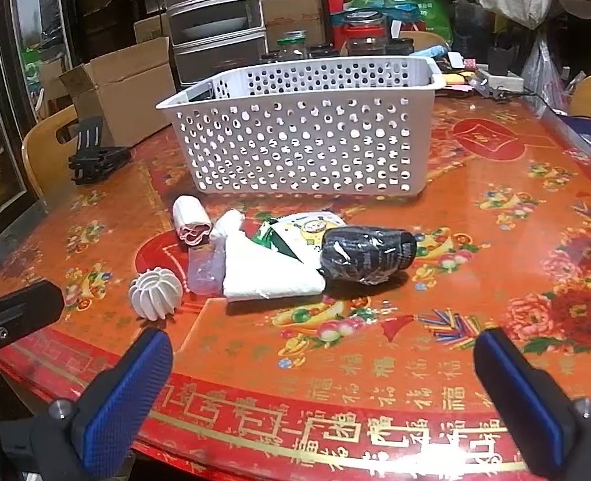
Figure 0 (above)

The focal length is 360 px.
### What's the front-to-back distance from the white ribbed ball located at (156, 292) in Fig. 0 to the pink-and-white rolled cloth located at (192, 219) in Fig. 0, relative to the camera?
By about 8.1 cm.

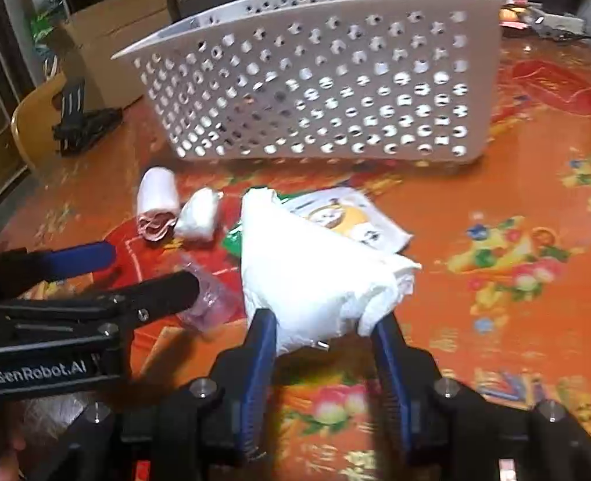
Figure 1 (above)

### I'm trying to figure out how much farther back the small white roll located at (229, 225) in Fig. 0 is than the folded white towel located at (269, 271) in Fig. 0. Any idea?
The small white roll located at (229, 225) in Fig. 0 sits 6.1 cm further back.

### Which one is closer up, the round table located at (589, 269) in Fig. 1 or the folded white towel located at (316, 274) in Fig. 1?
The folded white towel is nearer the lens.

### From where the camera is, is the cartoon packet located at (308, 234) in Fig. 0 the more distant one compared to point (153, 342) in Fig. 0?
Yes.

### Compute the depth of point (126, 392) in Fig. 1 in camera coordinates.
That's 16.7 cm.

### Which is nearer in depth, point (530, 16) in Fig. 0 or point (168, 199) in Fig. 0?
Should be point (168, 199) in Fig. 0.

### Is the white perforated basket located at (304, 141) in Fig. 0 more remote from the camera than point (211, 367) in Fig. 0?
Yes.

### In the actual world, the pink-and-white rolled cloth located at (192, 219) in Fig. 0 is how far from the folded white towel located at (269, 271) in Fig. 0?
Roughly 11.6 cm.

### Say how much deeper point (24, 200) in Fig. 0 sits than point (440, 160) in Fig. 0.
About 38.6 cm.

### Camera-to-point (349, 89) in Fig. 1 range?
That's 20.0 cm.

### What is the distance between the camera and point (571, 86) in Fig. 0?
71.1 cm.

